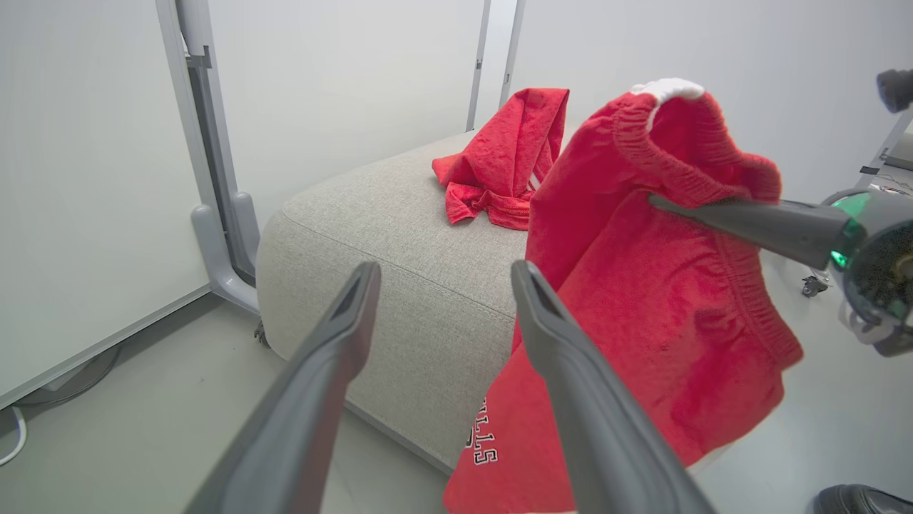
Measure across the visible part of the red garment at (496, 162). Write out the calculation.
True span: about 13.1 cm
Endpoints: (491, 221), (502, 107)
Span in pixels = sqrt((502 - 491)^2 + (221 - 107)^2) = 115 px
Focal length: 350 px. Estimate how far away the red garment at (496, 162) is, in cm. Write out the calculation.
Depth = focal length * true span / span in pixels = 350 * 13.1 / 115 = 39.9 cm
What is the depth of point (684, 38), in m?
1.041
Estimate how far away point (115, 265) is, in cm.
52.2
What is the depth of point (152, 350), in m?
0.621
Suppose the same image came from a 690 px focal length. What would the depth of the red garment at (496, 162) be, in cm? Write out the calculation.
Depth = focal length * true span / span in pixels = 690 * 13.1 / 115 = 78.6 cm
